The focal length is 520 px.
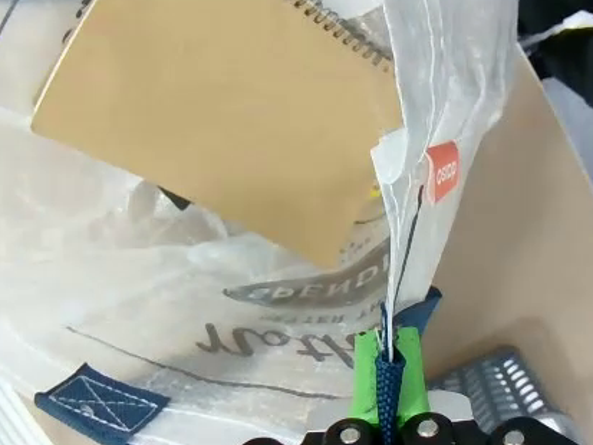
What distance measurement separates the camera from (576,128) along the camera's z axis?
3.944 ft

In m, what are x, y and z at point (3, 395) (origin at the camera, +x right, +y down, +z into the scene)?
(-0.452, 0.259, 0.682)

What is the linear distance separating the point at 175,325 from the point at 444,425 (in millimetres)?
165

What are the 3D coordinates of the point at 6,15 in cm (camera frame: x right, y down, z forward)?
(-15.9, -11.1, 23.7)

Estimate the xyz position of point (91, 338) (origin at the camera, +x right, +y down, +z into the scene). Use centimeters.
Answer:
(-8.9, 4.9, 21.0)

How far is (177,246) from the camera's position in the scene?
335 mm

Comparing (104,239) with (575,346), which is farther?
(575,346)

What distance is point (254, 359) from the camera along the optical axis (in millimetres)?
212

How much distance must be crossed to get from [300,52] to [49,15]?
150mm

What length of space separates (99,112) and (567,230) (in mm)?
346

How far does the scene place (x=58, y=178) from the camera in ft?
0.96

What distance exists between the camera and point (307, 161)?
330 millimetres

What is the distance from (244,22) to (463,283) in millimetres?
257

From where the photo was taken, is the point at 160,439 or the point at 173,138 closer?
the point at 160,439

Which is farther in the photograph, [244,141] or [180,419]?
[244,141]

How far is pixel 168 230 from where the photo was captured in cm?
33.8

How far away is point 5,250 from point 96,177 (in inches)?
3.19

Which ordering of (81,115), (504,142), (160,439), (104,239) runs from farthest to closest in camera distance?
1. (504,142)
2. (104,239)
3. (81,115)
4. (160,439)

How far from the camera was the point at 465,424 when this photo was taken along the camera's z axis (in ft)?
0.32

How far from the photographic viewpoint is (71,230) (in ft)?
0.99

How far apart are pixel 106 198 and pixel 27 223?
0.06m

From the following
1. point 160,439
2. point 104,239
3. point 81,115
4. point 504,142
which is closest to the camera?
point 160,439

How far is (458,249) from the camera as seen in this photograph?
39.4cm
